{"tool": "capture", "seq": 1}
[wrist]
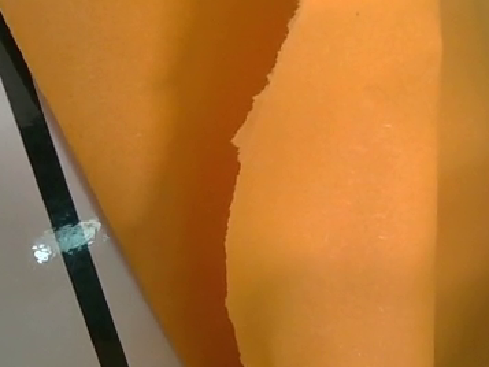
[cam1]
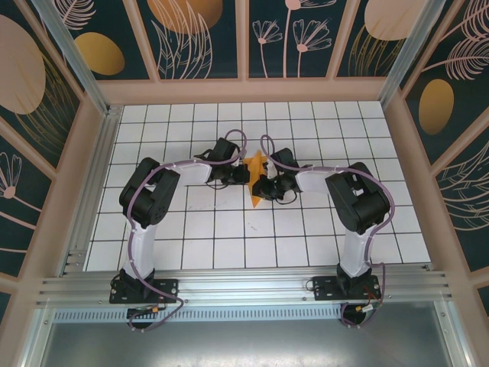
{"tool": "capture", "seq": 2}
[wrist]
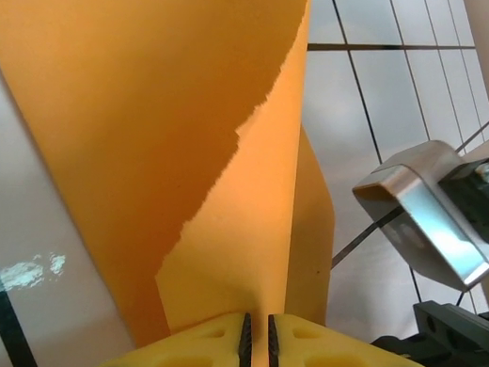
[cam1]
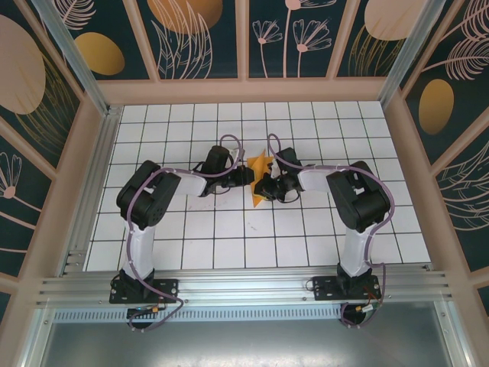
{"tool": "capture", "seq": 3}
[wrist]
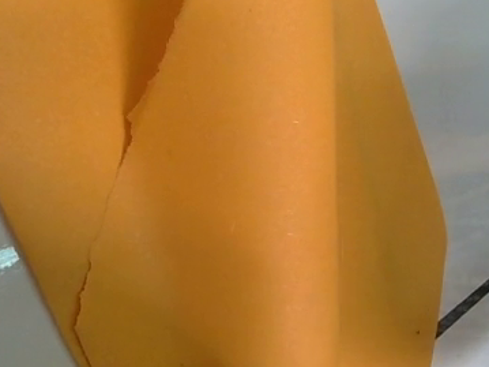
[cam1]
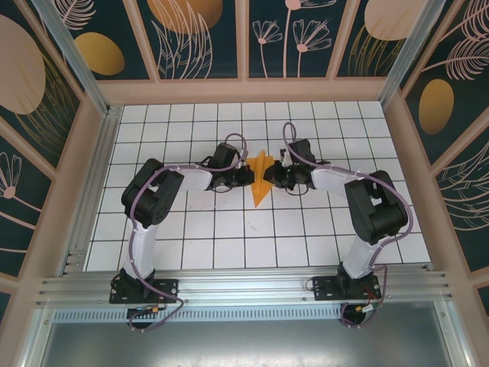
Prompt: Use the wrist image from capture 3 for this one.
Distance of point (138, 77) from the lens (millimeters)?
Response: 88 millimetres

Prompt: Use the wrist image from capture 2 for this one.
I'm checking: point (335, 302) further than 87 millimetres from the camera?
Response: Yes

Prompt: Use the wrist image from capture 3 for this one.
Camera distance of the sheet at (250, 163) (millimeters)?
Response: 89 millimetres

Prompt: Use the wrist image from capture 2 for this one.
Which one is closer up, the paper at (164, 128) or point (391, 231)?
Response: The paper at (164, 128)

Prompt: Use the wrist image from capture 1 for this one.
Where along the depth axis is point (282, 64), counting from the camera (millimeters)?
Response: 94 millimetres

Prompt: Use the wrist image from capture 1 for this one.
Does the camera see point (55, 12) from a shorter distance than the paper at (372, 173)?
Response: Yes

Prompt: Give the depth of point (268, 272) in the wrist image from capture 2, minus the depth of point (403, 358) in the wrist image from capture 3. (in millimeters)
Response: -41 millimetres

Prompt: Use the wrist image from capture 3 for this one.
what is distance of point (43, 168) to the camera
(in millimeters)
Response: 77 millimetres

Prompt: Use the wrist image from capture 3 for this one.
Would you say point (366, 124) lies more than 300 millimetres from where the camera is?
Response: No

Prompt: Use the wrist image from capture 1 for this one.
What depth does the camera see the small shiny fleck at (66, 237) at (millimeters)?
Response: 79 millimetres

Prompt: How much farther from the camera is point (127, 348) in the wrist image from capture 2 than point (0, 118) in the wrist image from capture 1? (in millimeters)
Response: 20 millimetres

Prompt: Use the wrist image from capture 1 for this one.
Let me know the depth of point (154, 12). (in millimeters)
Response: 84 millimetres

